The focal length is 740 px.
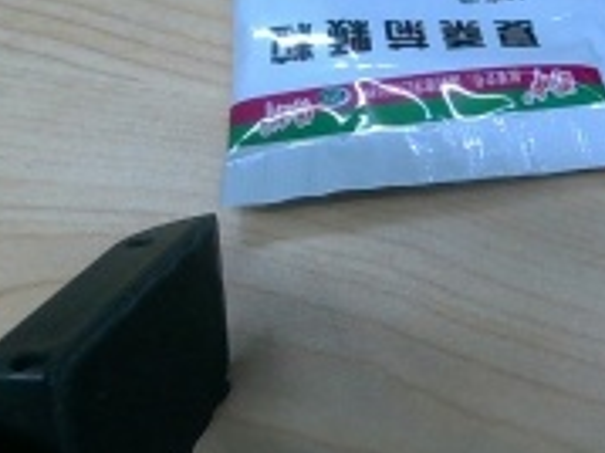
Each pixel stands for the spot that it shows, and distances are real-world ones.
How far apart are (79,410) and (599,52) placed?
3.69 inches

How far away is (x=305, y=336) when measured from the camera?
10.5cm

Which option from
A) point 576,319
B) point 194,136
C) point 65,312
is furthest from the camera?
point 194,136

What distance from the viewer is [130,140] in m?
0.127

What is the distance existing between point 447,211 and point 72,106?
0.066 meters

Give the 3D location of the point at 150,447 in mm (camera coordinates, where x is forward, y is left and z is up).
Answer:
(75, 14, -21)

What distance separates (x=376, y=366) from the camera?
10.1 centimetres

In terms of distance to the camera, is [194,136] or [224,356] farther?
[194,136]

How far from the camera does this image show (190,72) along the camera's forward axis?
0.132 meters

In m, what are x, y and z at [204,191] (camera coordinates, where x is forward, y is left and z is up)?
(0.120, 0.014, 0.006)

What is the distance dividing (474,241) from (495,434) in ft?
0.094

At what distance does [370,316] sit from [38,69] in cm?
7.5

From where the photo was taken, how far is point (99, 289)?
0.074m

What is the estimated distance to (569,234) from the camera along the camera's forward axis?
10.5 centimetres

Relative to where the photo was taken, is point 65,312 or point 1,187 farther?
point 1,187

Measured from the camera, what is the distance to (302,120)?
114 millimetres

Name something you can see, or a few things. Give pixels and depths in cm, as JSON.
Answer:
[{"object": "small sachet", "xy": [430, 11], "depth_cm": 12.0}]

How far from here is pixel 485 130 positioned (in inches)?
4.30
